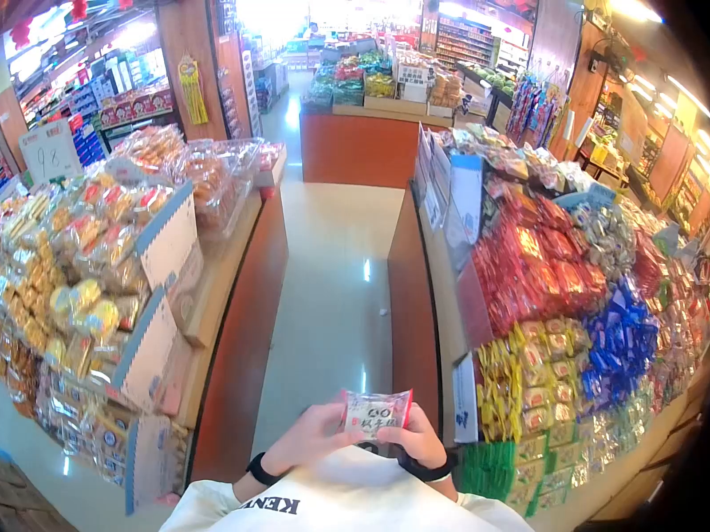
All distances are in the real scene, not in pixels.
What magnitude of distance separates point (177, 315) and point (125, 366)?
265 millimetres

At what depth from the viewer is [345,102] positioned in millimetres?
1885

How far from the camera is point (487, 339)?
58.8 cm

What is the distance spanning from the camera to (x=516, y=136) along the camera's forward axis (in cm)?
287.5

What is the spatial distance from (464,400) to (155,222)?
2.703ft

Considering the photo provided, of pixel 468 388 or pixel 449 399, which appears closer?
pixel 468 388

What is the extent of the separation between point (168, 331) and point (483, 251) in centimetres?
81.6

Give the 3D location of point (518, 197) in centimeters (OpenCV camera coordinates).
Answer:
(39.5, -15.8, 55.1)

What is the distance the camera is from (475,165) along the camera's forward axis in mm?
656

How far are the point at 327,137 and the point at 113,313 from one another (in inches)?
85.35

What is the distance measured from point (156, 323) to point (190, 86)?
7.761 ft

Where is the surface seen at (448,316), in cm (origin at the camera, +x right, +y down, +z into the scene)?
(30.7, 16.2, 84.2)

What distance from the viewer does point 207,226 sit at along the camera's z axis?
0.664m

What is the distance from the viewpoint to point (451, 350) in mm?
777

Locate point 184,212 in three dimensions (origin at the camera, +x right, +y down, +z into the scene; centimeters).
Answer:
(-39.7, -12.7, 54.3)

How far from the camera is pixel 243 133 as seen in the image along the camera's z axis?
244.1cm

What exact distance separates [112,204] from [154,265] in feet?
0.581

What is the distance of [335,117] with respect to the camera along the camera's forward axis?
2065 millimetres

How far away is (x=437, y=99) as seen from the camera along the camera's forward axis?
6.318 ft
